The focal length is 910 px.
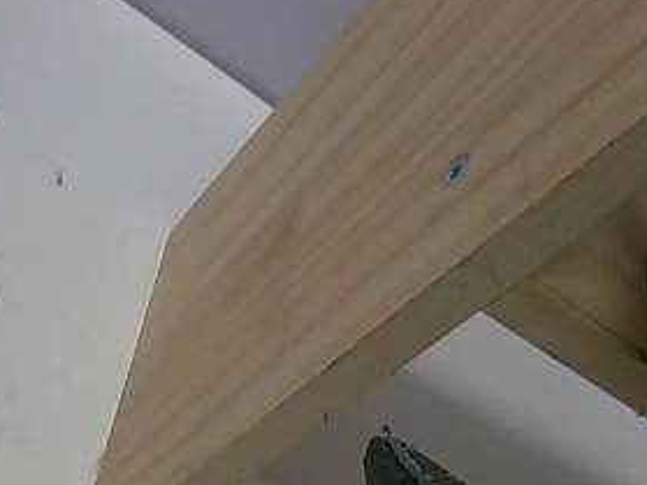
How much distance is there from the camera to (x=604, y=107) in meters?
0.201

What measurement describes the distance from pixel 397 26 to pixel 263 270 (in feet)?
0.326

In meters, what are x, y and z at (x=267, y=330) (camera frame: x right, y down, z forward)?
(-0.018, 0.028, 0.290)

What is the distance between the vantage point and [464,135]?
0.813ft

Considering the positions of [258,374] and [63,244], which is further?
[63,244]

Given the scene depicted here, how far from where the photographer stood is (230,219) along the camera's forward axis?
0.393 metres

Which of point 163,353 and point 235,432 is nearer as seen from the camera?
point 235,432

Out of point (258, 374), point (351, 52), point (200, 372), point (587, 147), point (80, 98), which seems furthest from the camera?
point (80, 98)

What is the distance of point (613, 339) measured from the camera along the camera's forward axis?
22.7 cm

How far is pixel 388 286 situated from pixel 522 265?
3.8 centimetres

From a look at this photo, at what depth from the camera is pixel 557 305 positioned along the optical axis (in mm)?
221

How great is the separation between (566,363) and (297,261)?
100 mm

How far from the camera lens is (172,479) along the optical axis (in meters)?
0.291

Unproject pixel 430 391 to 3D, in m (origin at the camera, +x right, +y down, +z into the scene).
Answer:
(0.061, 0.087, 0.536)

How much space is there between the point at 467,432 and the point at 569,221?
35.2cm

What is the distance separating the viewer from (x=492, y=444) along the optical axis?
0.543m

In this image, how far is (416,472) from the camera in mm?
124

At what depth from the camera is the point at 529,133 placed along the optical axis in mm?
220

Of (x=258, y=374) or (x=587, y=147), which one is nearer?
(x=587, y=147)

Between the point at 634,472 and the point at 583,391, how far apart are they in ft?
0.204

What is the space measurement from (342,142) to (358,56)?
5.1 centimetres

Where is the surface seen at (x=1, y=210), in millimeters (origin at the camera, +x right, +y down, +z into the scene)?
(-150, -16, 412)

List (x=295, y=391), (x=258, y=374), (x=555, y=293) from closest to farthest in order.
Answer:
1. (x=555, y=293)
2. (x=295, y=391)
3. (x=258, y=374)
